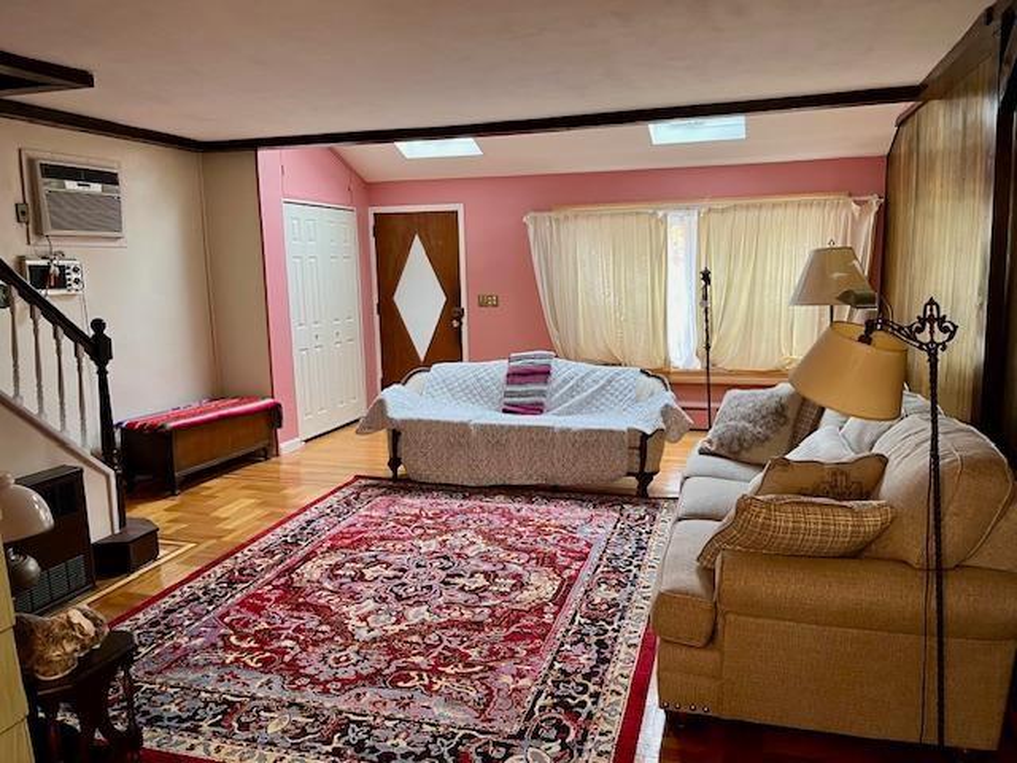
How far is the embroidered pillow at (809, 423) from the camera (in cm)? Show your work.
Opposite edges: (809, 401), (791, 449)
Physical size: about 26.6 cm
Size in the image = sqrt((809 - 791)^2 + (449 - 401)^2) = 51 px
Focal length: about 810 px
Depth = focal length * physical size / size in the image = 810 * 26.6 / 51 = 422.5 cm
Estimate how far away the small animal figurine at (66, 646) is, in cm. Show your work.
Opposite edges: (15, 631), (109, 631)
Physical size: about 23.6 cm
Size in the image = 109 - 15 = 94 px
Depth = focal length * physical size / size in the image = 810 * 23.6 / 94 = 203.4 cm
